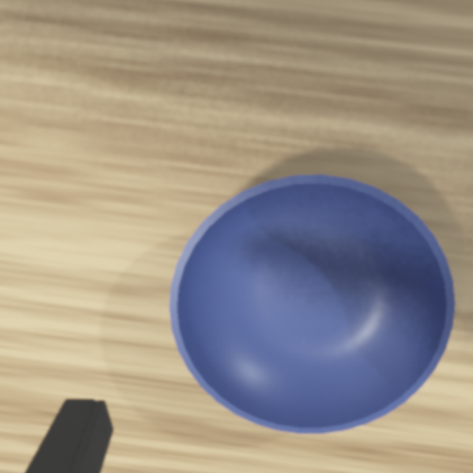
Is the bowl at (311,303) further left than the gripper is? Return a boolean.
False
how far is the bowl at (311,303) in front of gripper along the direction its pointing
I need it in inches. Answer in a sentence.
The forward distance from the fingertips along the tool axis to the bowl at (311,303) is 3.1 in.
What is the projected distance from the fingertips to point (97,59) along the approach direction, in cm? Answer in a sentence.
Only counting the approach direction, point (97,59) is forward of the fingertip plane by 11.5 cm.
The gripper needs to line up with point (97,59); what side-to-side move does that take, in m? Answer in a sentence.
Relative to the jaws, the side-to-side position of point (97,59) is 0.072 m to the left.
